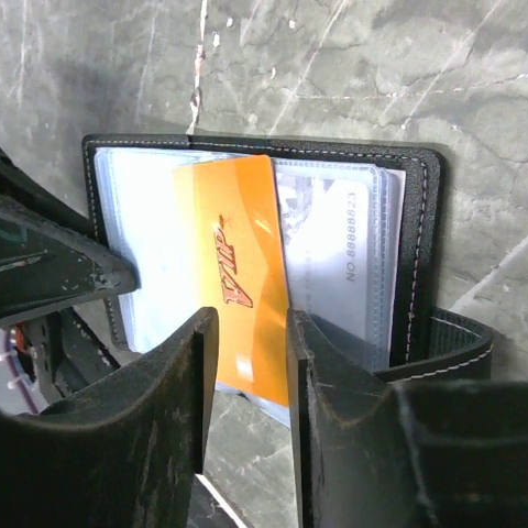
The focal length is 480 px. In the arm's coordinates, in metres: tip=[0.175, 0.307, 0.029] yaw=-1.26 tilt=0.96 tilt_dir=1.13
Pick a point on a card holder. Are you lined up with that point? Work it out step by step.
Card holder: at (441, 343)
Going straight down, the gripper lands at: (279, 311)
Error right in the picture ≈ 0.053 m
Error up in the picture ≈ 0.004 m
Picture right, in the arm's axes = (cos(yaw), sin(yaw)) = (cos(-1.26), sin(-1.26)) = (0.306, -0.952)
Picture up, in the arm's axes = (-sin(yaw), cos(yaw)) = (0.952, 0.306)
Move = error right * picture right + error up * picture up = 0.053 * (0.306, -0.952) + 0.004 * (0.952, 0.306) = (0.020, -0.049) m
Target = tip + move = (0.175, 0.307) + (0.020, -0.049) = (0.195, 0.258) m
Distance to move = sqrt(0.020^2 + (-0.049)^2) = 0.053 m
Lined up (within 0.02 m)? 0.053 >= 0.02, so no
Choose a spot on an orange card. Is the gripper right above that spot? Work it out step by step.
Orange card: at (228, 197)
Going straight down, the gripper lands at: (279, 311)
Error right in the picture ≈ -0.023 m
Error up in the picture ≈ 0.036 m
Picture right, in the arm's axes = (cos(yaw), sin(yaw)) = (cos(-1.26), sin(-1.26)) = (0.306, -0.952)
Picture up, in the arm's axes = (-sin(yaw), cos(yaw)) = (0.952, 0.306)
Move = error right * picture right + error up * picture up = -0.023 * (0.306, -0.952) + 0.036 * (0.952, 0.306) = (0.027, 0.033) m
Target = tip + move = (0.175, 0.307) + (0.027, 0.033) = (0.202, 0.340) m
Distance to move = sqrt(0.027^2 + 0.033^2) = 0.043 m
Lined up (within 0.02 m)? 0.043 >= 0.02, so no
